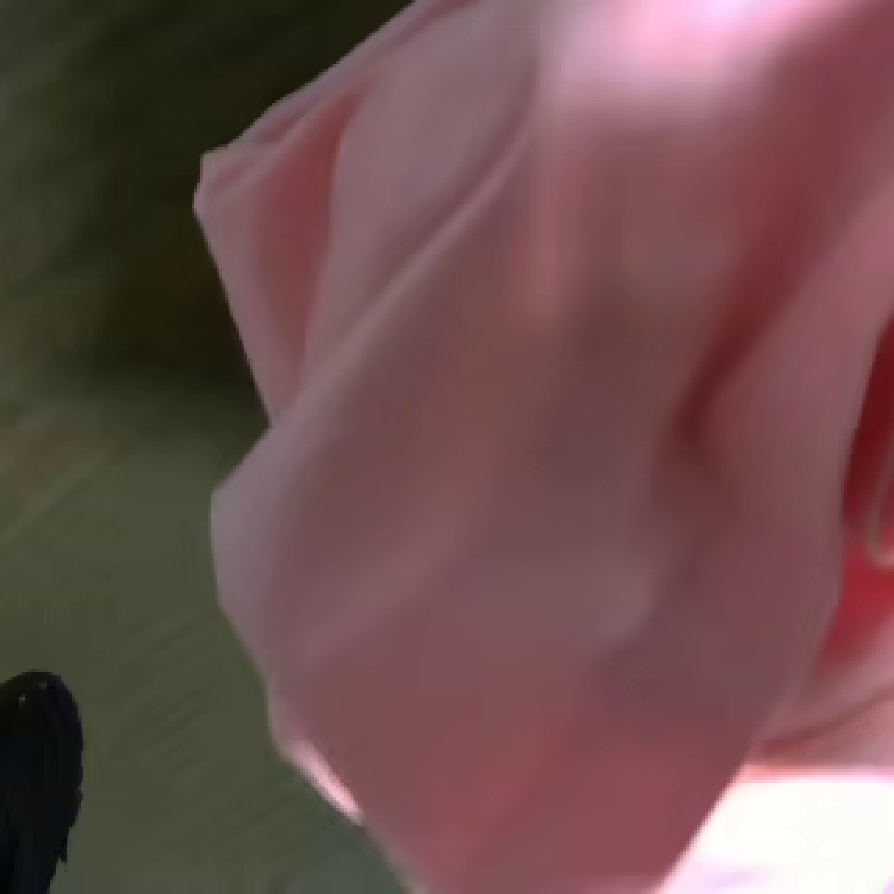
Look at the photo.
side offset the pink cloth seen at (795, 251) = right by 0.034 m
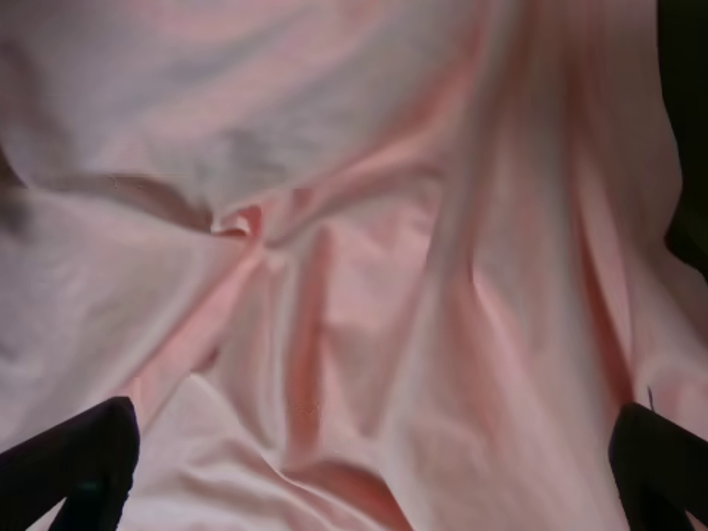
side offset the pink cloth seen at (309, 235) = left by 0.028 m
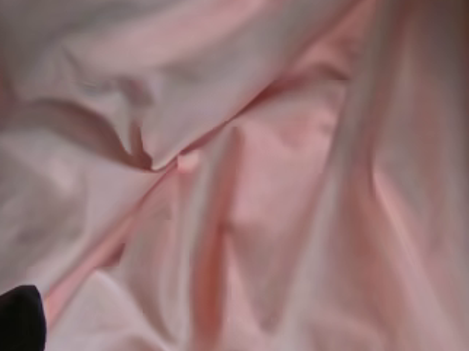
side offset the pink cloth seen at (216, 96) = left by 0.026 m
